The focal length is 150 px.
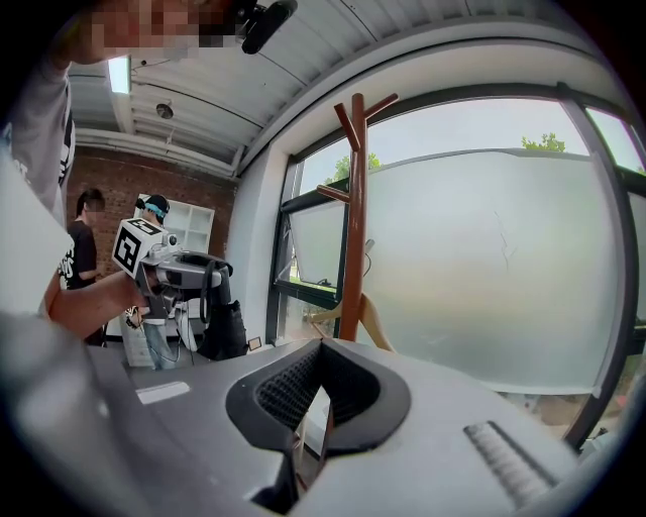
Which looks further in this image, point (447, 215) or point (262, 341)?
point (262, 341)

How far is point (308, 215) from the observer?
147.3cm

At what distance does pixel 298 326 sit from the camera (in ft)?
4.85

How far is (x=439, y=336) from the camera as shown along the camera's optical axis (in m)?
0.63

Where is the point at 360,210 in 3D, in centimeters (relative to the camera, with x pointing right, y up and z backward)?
(6.8, 9.0, -27.1)

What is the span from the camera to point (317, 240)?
136.2cm

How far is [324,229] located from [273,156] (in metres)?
1.14

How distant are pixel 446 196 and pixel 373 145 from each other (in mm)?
745

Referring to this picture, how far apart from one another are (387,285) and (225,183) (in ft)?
8.92

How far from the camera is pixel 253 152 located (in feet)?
5.71

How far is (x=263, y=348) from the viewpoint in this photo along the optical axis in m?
1.38

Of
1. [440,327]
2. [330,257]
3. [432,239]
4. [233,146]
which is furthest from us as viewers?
[233,146]

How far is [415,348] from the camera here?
693mm

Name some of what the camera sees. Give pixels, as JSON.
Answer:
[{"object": "umbrella", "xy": [219, 324]}]

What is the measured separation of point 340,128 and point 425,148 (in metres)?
0.88

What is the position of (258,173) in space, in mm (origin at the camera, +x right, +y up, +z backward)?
(-776, 1025, -1602)

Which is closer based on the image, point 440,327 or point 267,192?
point 440,327

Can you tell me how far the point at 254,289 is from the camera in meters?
1.44
